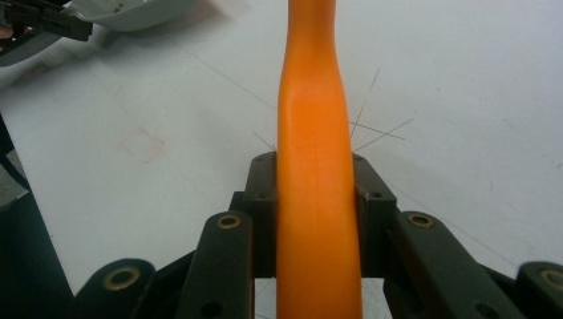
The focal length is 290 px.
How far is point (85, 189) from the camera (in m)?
0.245
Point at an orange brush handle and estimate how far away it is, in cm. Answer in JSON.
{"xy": [319, 286], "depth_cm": 7.3}
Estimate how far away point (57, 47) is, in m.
0.388
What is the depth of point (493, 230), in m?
0.162
